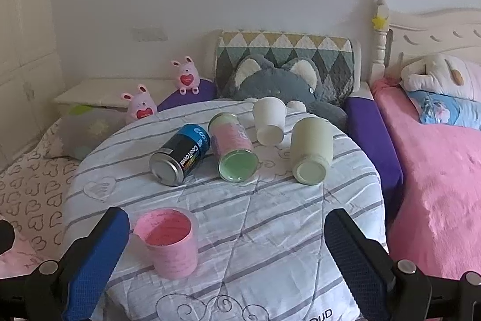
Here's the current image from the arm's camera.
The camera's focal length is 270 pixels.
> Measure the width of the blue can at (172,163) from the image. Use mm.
61 millimetres
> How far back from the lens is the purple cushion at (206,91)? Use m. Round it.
1.23 metres
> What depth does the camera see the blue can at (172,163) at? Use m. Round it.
0.41 metres
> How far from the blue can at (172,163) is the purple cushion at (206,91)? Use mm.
851 millimetres
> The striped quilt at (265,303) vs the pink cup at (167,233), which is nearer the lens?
the striped quilt
